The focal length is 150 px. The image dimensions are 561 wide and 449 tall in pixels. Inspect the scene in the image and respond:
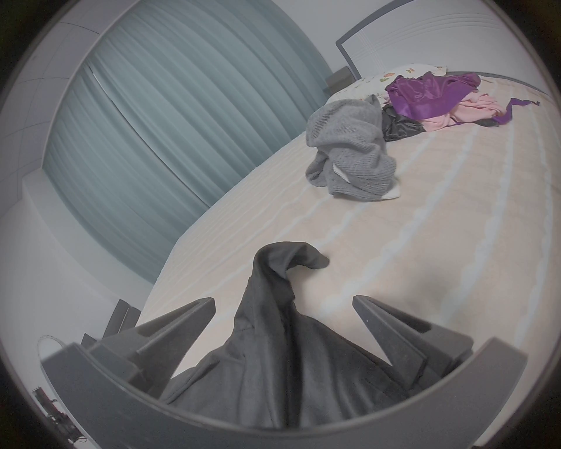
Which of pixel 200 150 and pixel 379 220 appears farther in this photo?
pixel 200 150

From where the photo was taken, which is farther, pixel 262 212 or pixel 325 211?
pixel 262 212

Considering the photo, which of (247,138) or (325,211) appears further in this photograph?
(247,138)

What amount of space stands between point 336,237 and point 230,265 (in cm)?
22.5

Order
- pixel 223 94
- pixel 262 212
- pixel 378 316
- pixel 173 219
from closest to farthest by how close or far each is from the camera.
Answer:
pixel 378 316 < pixel 262 212 < pixel 223 94 < pixel 173 219

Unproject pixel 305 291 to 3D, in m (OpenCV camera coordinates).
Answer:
(0.029, 0.076, 0.165)

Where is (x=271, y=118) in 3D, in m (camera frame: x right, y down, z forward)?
(-0.070, -0.895, 1.116)

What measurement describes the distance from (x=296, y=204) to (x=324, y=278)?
178mm

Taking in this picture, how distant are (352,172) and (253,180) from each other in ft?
2.137

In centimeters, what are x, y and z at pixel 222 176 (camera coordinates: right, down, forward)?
(-52.2, -43.6, 127.9)

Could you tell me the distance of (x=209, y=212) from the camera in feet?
3.195

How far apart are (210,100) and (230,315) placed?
56.75 inches

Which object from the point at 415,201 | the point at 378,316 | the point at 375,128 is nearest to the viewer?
the point at 378,316

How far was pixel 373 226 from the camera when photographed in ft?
0.534

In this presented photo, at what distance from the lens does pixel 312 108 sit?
1.168 meters

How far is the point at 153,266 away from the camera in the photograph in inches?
63.94

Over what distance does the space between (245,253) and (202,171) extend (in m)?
1.228

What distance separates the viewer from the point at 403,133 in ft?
0.741

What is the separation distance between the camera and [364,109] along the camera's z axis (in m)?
0.224

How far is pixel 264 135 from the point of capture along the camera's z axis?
1.176m

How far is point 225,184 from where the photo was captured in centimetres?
132.3

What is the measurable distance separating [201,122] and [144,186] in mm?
826

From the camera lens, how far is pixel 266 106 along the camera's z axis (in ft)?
3.473
